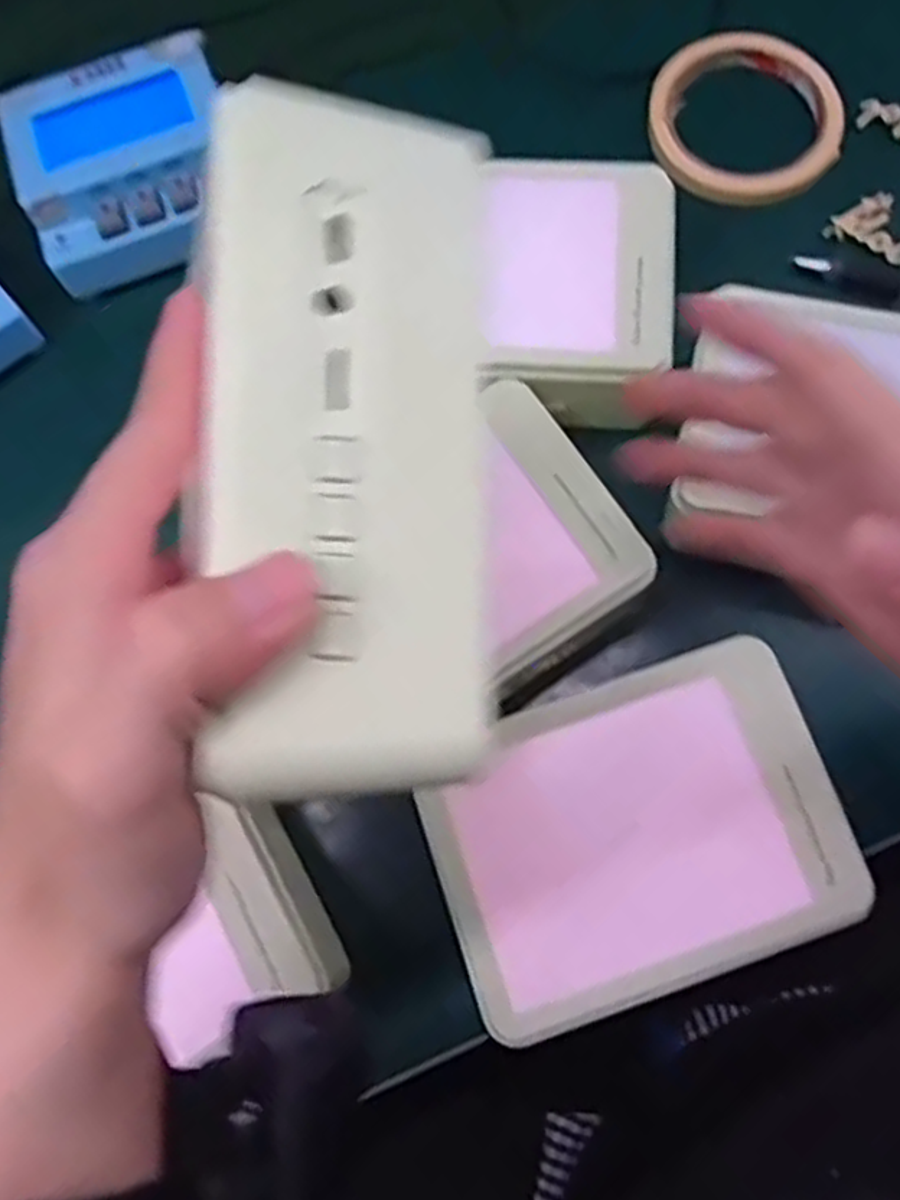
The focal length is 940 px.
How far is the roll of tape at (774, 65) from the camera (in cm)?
46.2
